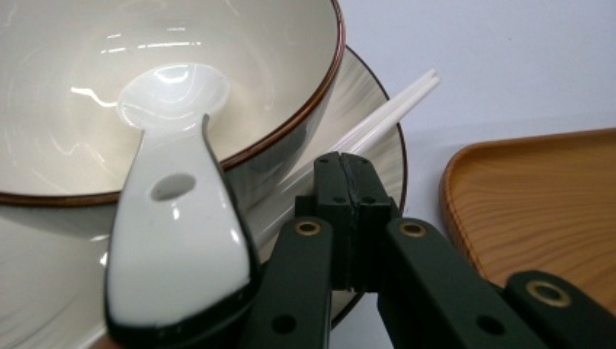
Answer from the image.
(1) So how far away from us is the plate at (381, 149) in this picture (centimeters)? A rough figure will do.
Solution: approx. 12 centimeters
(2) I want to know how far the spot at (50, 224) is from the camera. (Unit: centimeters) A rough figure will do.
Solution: approx. 7 centimeters
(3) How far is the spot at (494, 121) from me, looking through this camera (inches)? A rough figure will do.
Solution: approx. 7 inches
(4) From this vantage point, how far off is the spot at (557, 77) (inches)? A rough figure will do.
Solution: approx. 8 inches
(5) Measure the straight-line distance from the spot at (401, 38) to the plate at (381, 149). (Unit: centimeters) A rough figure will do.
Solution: approx. 13 centimeters
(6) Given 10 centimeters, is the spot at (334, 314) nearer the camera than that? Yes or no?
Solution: yes
